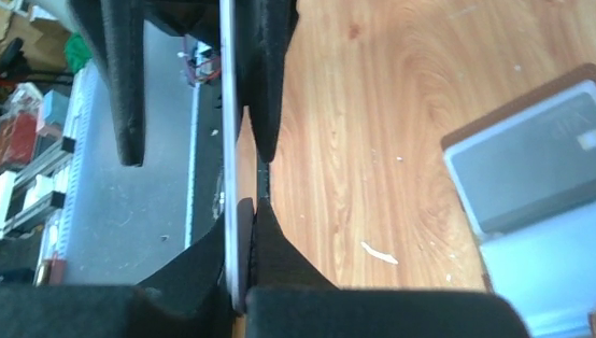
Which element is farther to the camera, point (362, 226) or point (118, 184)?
point (118, 184)

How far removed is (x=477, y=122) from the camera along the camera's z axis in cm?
32.2

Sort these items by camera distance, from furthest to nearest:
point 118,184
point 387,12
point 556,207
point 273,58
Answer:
point 118,184 > point 387,12 > point 556,207 > point 273,58

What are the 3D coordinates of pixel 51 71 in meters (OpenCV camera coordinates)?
(-1.799, -0.708, 3.223)

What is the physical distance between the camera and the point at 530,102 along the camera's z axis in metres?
0.298

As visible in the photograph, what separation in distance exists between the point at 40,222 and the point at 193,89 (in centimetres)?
47.5

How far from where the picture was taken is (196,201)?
1.717 feet

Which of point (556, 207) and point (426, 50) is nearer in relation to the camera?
point (556, 207)

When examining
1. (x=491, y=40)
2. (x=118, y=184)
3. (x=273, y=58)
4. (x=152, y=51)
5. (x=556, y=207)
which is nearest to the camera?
(x=273, y=58)

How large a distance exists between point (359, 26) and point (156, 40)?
0.428m

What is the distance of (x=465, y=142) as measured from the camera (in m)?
0.309

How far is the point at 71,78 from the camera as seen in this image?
10.939 ft

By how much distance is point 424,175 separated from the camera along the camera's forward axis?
343 millimetres

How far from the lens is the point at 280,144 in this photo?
0.459 metres

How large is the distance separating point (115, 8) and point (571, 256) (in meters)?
0.255

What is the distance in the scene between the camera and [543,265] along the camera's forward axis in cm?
26.1

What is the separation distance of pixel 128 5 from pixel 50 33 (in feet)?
11.965

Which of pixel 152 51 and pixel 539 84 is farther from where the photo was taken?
pixel 152 51

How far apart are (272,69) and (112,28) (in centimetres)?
3.5

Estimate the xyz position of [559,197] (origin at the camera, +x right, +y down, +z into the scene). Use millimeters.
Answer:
(145, 16, 266)

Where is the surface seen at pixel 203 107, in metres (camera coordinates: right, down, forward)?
(-0.118, -0.078, 0.572)

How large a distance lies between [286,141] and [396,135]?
0.406 ft

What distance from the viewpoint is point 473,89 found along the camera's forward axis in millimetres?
335
